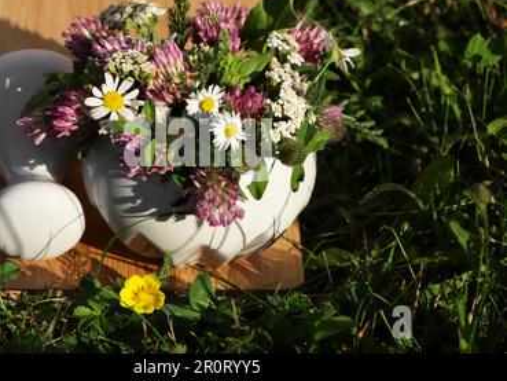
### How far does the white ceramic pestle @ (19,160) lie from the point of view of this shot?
around 733 millimetres

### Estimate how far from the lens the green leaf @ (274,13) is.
around 690 millimetres

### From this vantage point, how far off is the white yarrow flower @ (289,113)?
around 664 millimetres

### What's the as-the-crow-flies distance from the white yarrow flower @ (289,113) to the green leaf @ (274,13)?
around 56 millimetres

